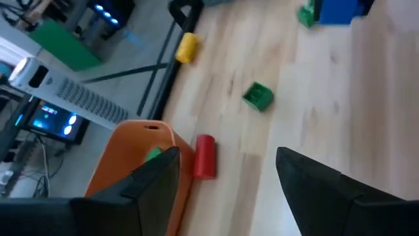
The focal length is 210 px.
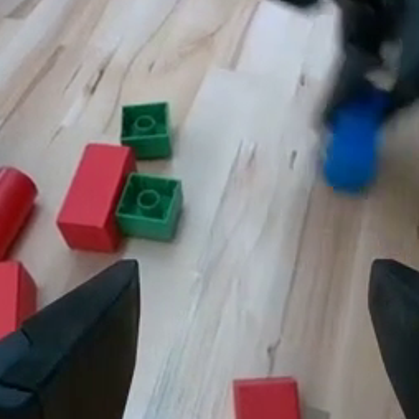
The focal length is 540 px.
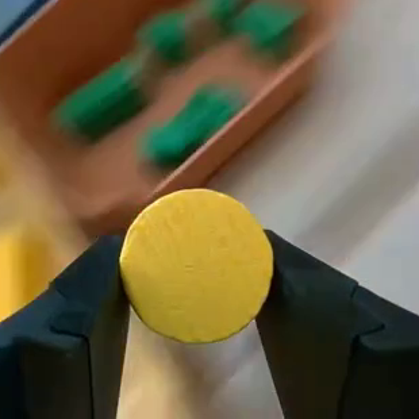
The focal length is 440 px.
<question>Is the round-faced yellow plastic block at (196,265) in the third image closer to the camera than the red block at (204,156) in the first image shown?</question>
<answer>yes</answer>
